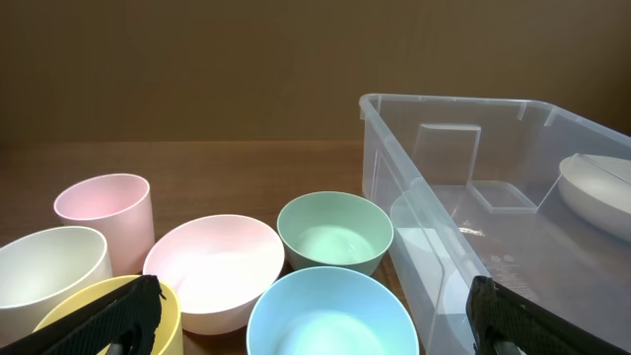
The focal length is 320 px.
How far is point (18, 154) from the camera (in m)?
0.518
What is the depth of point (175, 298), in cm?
19.7
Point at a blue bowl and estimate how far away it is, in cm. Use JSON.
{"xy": [327, 312], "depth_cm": 27.8}
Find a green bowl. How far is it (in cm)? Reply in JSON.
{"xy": [336, 232], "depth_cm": 38.3}
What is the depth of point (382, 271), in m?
0.337
